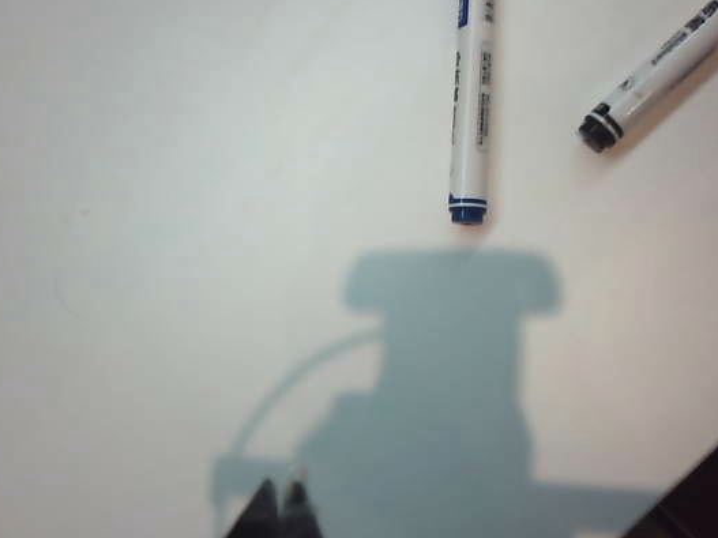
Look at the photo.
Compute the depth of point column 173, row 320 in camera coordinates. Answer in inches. 11.8
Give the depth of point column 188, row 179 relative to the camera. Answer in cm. 30.2
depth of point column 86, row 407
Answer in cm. 31.0
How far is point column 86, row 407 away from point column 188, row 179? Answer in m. 0.126
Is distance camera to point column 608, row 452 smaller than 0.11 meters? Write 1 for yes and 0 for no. 0
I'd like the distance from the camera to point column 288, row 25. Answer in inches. 11.5
